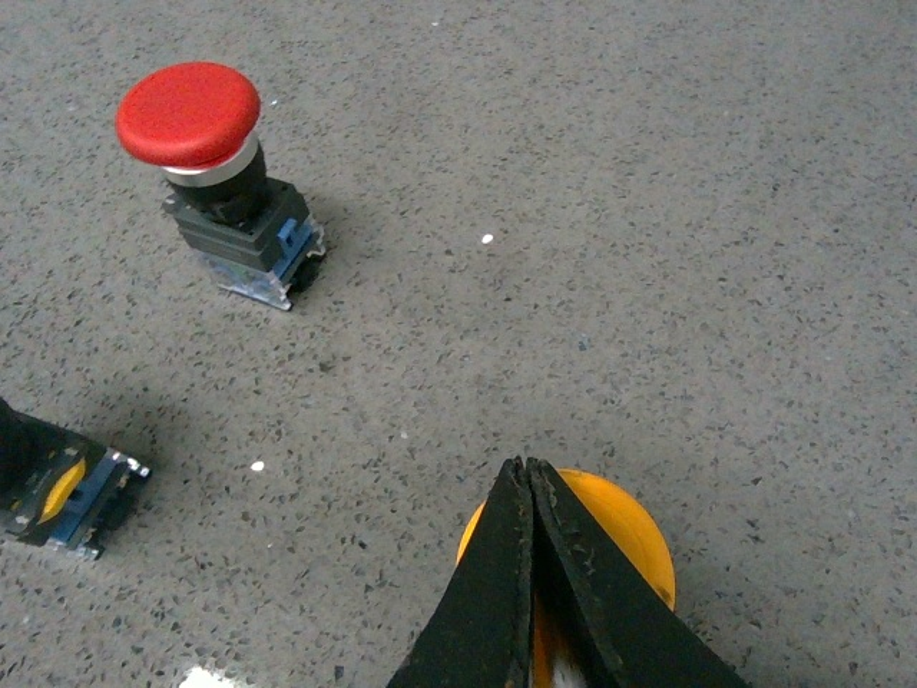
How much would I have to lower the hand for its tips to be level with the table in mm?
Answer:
84
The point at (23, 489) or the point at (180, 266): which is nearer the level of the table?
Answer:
point at (180, 266)
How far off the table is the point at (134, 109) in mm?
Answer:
76
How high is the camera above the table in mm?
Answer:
183
